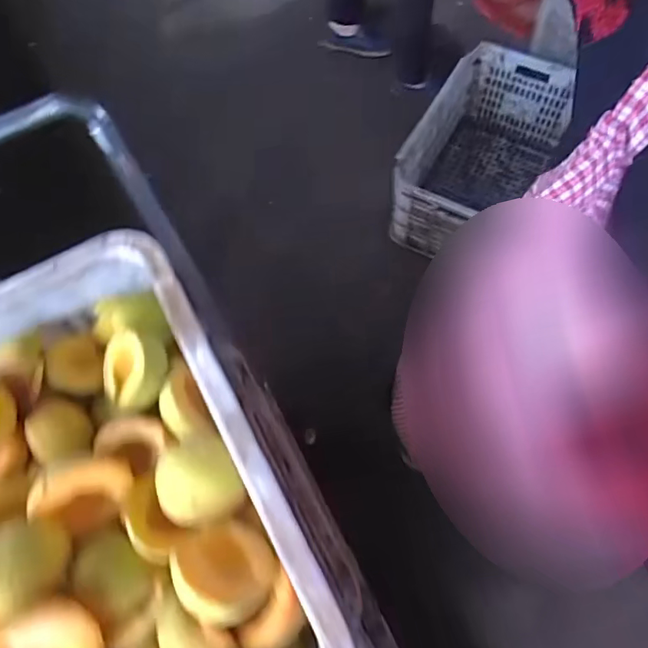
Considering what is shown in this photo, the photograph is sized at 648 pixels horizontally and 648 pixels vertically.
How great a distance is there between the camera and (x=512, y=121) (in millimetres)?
1468

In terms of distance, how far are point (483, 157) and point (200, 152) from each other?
869 mm

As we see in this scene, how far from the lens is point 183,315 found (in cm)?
37.4

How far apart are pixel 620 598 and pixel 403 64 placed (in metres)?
1.668

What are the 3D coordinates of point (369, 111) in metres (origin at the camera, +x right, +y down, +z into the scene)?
(0.149, -0.693, 1.688)

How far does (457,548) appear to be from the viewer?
146.8 cm

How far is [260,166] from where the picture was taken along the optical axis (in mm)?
1710

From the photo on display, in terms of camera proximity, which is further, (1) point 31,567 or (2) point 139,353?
(2) point 139,353

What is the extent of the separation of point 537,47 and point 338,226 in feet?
2.767

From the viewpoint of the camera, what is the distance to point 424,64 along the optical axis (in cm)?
160.1

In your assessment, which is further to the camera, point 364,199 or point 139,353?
point 364,199

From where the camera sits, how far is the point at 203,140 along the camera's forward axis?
1614mm

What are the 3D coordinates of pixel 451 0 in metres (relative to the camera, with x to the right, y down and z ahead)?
(0.413, -1.046, 1.670)

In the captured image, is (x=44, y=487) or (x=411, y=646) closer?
(x=44, y=487)

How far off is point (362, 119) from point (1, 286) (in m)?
1.497

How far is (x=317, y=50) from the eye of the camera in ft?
5.386

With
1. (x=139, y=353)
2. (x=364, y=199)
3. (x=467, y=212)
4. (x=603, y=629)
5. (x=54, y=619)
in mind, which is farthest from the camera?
(x=364, y=199)

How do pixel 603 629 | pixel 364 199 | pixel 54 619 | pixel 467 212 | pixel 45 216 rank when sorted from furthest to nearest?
pixel 364 199, pixel 45 216, pixel 603 629, pixel 467 212, pixel 54 619

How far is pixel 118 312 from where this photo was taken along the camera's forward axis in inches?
16.66

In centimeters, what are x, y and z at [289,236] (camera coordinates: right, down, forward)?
(-12.4, -31.9, 187.7)

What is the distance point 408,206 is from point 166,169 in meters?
0.789

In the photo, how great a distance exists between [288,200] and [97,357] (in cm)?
143.6

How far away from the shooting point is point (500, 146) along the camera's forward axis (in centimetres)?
151.3
